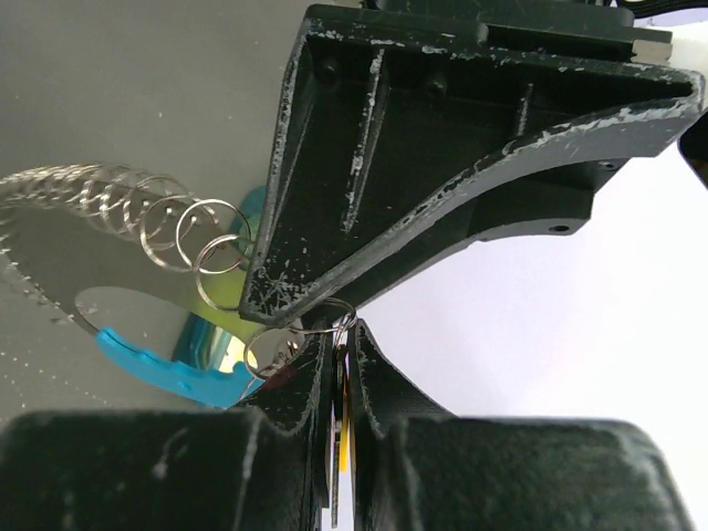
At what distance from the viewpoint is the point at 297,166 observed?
0.124m

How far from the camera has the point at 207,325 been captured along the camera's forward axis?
0.528 m

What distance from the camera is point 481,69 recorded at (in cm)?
10.7

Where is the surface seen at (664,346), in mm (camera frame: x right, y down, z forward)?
(462, 116, 638)

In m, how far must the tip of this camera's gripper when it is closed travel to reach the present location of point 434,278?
0.639

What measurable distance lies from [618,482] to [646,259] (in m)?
0.778

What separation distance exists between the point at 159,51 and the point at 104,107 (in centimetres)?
8.6

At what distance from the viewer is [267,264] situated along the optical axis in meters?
0.121

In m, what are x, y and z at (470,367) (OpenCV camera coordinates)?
(0.193, 0.163, 0.715)

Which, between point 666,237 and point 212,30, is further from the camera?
point 666,237

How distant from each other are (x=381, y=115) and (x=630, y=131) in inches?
2.41

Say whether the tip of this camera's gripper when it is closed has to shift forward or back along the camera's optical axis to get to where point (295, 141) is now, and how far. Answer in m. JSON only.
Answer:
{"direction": "back", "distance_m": 0.025}

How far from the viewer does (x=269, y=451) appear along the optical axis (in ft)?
0.110

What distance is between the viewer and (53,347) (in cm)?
38.9

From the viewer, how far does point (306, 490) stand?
5.4cm

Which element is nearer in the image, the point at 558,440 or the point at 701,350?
the point at 558,440

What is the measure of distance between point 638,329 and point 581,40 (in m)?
0.678

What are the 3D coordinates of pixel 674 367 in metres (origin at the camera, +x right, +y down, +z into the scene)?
(0.470, 0.145, 0.628)

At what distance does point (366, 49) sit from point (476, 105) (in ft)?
0.108

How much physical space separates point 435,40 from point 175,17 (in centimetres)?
42.8

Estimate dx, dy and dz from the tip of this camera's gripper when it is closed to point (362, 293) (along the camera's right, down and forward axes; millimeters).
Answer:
(7, -11, 11)

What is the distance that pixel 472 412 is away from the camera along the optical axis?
69.7cm

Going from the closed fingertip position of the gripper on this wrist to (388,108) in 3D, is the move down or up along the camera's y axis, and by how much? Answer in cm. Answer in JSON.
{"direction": "up", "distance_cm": 6.5}

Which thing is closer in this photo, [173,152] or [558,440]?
[558,440]

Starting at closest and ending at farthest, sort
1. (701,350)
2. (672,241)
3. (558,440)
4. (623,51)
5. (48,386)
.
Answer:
1. (558,440)
2. (623,51)
3. (48,386)
4. (701,350)
5. (672,241)

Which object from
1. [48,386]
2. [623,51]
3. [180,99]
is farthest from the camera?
[180,99]

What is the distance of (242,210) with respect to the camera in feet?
1.929
